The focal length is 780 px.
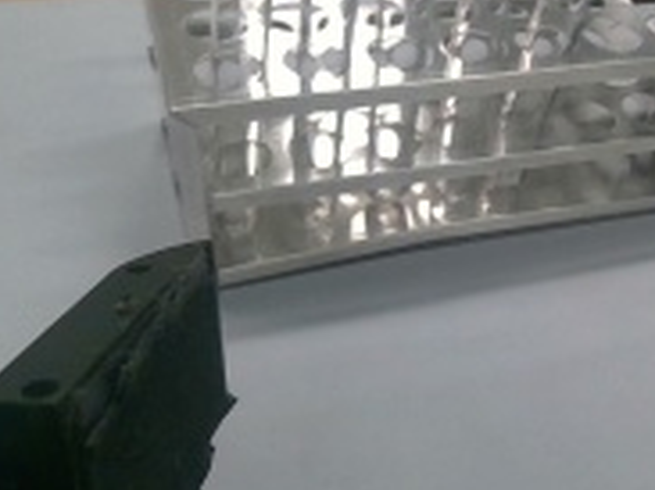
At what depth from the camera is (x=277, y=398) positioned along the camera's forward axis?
223 mm

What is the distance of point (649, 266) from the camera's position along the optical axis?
0.264 meters

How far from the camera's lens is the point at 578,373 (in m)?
0.230

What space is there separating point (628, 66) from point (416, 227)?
0.082 m

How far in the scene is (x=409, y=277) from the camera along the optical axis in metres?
0.259

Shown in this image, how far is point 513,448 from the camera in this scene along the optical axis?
0.210 meters

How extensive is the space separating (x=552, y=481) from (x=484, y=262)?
85 millimetres

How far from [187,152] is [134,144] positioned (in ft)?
0.359

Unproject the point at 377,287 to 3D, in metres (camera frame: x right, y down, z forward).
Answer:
(0.017, 0.014, 0.256)

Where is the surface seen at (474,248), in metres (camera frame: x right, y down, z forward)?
(0.052, 0.001, 0.269)

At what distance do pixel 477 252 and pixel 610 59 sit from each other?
0.260ft

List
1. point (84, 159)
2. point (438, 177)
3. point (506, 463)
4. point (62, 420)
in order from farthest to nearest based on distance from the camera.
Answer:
point (84, 159)
point (438, 177)
point (506, 463)
point (62, 420)

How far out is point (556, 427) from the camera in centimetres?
21.5

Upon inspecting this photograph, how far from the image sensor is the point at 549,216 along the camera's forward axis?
0.263m

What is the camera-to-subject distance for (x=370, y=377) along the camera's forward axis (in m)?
0.229

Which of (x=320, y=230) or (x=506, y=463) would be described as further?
(x=320, y=230)

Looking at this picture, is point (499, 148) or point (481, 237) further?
point (481, 237)

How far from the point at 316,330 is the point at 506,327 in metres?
0.060

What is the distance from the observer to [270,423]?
0.713ft

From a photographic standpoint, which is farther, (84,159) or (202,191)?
(84,159)

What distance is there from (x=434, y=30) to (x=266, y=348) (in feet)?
0.354

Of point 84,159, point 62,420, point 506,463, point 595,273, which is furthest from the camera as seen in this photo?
point 84,159

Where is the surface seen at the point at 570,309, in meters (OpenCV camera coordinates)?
(0.081, 0.021, 0.249)
